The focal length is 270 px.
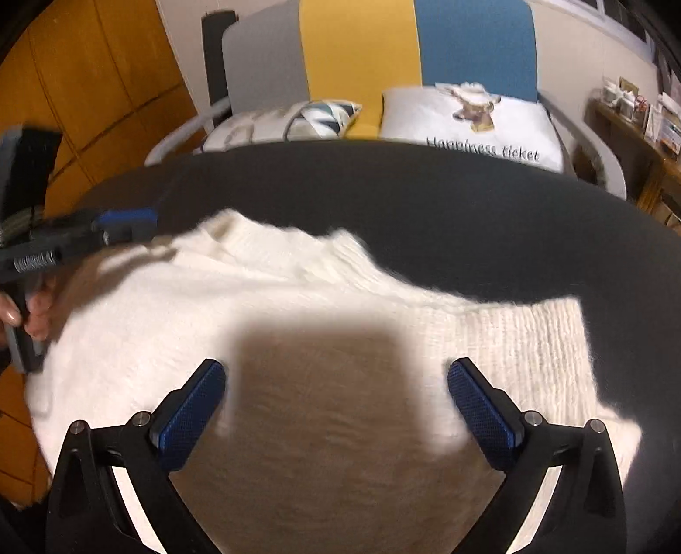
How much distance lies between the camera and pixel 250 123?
695 mm

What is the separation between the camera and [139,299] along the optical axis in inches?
5.78

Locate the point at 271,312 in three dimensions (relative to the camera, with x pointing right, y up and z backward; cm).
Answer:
(-3.6, -1.8, -13.5)

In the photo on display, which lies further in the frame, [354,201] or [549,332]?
[354,201]

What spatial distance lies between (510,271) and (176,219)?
1.131 feet

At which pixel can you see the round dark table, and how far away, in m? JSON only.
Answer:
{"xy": [427, 202], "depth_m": 0.213}

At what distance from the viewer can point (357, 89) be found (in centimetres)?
72.4

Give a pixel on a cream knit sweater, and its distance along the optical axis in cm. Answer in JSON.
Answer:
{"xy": [296, 290], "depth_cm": 14.5}

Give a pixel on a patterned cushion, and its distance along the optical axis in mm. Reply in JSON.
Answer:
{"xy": [314, 115], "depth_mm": 653}

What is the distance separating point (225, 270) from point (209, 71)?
4.111ft

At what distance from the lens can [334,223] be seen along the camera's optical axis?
8.43 inches

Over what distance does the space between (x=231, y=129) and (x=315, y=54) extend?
37.8 centimetres

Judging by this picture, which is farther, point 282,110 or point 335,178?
point 282,110

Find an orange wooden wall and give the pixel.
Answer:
[78,80]

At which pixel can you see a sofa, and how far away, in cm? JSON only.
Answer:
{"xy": [357, 58], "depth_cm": 64.2}

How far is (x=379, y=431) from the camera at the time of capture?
0.305 feet

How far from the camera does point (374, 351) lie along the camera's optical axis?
11.7cm

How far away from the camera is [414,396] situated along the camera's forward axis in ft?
0.328

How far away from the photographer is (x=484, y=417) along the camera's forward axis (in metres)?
0.070

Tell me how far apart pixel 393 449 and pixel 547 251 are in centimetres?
17.9

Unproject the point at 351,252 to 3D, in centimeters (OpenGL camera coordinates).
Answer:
(0.7, 1.6, -17.6)

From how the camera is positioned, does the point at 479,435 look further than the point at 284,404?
No
